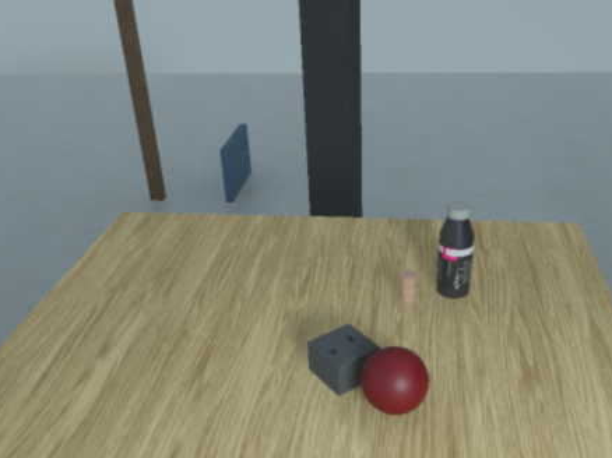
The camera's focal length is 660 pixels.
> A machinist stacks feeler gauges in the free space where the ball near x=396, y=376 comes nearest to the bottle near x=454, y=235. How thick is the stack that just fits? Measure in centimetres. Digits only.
19.6
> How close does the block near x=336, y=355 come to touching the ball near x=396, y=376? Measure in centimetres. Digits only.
1.4
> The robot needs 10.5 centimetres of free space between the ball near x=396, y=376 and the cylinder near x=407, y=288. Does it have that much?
Yes
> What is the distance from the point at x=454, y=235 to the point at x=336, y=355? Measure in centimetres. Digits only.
24.2
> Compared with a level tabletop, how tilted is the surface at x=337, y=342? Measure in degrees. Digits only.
0
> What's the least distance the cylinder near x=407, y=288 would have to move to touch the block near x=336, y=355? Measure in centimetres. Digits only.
13.0
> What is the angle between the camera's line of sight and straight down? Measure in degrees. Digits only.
63
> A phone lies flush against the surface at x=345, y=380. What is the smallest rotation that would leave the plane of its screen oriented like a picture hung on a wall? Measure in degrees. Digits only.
0
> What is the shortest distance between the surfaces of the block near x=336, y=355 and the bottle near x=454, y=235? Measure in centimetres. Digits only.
17.6
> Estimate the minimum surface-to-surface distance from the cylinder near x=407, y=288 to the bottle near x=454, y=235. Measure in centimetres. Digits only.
3.4
